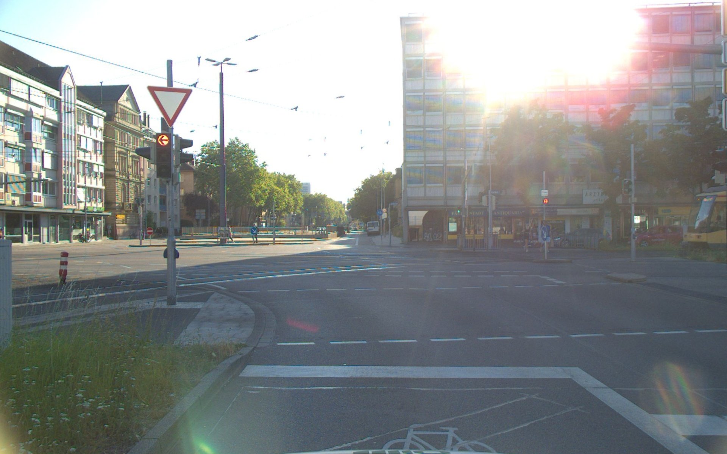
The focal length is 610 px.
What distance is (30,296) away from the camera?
602 cm

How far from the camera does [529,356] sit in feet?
23.6

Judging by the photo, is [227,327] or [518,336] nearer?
[518,336]

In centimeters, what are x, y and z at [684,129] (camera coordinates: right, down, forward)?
(2529, -721, 4908)

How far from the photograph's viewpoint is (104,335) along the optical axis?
5.30m

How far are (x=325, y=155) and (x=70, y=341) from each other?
95.9ft

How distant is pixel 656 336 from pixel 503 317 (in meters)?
2.51

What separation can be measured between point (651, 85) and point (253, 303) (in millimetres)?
51434

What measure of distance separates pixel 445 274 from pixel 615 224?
35.7m

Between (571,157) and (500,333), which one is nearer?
(500,333)

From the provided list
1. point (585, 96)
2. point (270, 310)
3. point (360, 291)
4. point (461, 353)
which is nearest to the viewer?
point (461, 353)

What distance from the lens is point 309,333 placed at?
8737mm

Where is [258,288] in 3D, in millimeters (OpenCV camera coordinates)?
(-2700, 1518, 14895)

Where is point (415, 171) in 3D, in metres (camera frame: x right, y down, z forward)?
(4.20, -4.45, 55.29)

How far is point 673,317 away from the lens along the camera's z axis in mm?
10311

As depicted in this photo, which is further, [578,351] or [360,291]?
[360,291]

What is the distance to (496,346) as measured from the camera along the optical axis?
7859 millimetres

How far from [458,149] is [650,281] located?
3944cm

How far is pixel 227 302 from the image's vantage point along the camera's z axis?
1225 cm

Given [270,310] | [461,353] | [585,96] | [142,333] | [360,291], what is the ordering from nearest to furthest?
[142,333] < [461,353] < [270,310] < [360,291] < [585,96]

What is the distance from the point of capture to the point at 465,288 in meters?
15.1

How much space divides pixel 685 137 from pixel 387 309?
44.1m

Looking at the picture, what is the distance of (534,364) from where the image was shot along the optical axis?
682cm
